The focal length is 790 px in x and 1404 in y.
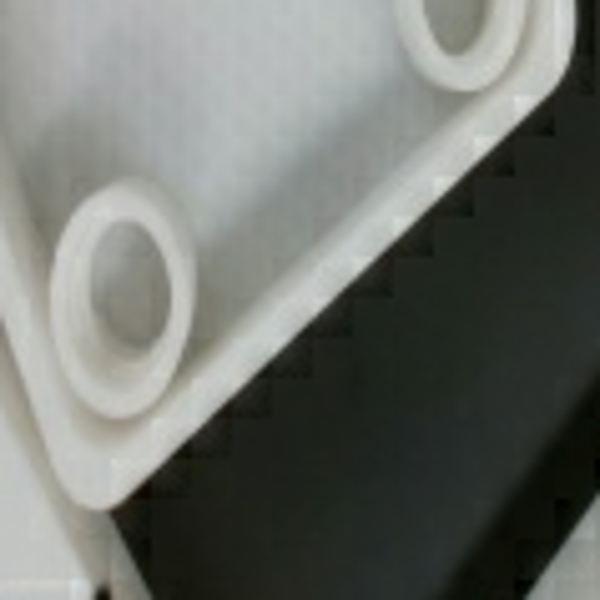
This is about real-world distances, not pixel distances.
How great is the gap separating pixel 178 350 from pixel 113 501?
27mm

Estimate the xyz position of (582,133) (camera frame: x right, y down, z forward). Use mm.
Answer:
(87, -29, 236)

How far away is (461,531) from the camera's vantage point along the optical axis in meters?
0.245

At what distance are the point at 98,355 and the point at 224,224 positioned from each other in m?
0.039

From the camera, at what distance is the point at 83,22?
0.226 metres

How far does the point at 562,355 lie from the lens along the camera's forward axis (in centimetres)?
24.2

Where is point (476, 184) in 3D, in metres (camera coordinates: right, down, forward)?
(0.053, -0.020, 0.236)

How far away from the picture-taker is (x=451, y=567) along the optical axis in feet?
0.808

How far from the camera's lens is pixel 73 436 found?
20.9 cm

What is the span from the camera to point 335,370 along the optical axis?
0.784ft

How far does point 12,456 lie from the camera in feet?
0.687

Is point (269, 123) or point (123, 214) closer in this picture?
point (123, 214)

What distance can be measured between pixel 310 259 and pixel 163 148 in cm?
4.6

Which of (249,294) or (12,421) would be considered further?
(249,294)

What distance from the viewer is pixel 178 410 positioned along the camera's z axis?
0.209 metres

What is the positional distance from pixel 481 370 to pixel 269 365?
65mm

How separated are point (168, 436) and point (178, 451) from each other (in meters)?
0.029

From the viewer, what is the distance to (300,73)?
9.02 inches

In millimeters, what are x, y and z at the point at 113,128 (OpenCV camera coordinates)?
(-51, -27, 229)

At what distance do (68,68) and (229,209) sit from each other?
0.048 m

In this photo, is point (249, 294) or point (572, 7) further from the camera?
point (249, 294)
